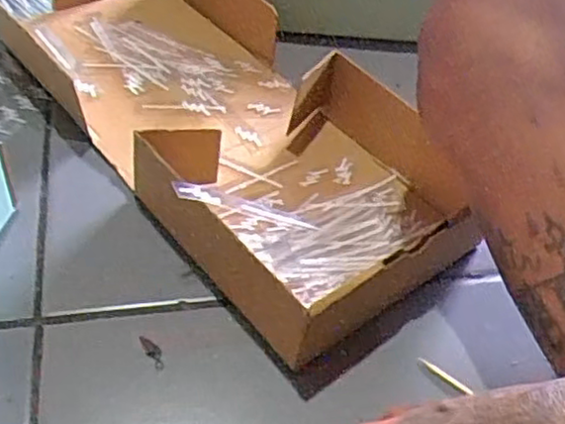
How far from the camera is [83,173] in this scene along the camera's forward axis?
0.443 meters

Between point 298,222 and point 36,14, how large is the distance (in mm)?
288

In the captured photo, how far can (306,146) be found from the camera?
47.7 centimetres

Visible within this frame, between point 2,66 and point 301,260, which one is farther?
point 2,66

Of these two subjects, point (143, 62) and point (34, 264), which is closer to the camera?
point (34, 264)

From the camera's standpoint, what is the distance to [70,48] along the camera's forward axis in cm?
51.7

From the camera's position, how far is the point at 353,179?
464mm

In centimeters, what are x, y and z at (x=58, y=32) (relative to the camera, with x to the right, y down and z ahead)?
(-16.7, -13.4, 52.5)

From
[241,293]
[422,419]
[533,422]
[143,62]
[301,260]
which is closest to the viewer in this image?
[533,422]

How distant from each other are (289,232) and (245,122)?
0.107 meters

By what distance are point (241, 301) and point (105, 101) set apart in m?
0.193

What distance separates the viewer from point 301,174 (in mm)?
462

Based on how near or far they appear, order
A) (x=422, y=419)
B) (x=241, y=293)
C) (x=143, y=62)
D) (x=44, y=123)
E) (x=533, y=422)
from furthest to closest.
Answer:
(x=143, y=62), (x=44, y=123), (x=241, y=293), (x=422, y=419), (x=533, y=422)

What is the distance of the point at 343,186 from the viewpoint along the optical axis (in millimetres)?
459

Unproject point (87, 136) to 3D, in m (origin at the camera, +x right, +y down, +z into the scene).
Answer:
(-0.128, -0.050, 0.462)

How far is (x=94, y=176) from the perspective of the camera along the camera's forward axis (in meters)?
0.442

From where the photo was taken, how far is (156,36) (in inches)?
20.97

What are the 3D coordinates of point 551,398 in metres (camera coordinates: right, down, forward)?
(0.080, 0.055, 0.209)

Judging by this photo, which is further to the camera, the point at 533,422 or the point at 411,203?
the point at 411,203

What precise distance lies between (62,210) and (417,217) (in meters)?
0.219

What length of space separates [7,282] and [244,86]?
0.712ft

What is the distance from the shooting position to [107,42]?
0.527 m

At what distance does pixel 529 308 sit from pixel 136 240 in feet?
0.740
